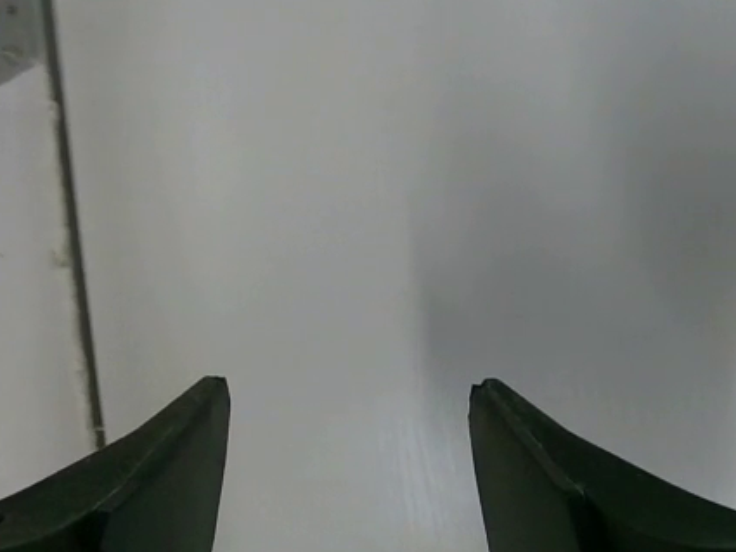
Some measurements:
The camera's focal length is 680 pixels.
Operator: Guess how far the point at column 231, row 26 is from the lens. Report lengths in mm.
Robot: 355 mm or so.
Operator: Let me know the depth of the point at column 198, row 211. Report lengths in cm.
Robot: Approximately 36 cm.
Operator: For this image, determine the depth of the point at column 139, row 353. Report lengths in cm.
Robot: Around 38 cm.
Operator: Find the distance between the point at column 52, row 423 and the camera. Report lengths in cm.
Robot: 40 cm.
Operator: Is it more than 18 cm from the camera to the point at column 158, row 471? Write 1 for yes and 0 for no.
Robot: 0
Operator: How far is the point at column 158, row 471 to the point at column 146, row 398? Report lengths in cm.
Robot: Around 30 cm.
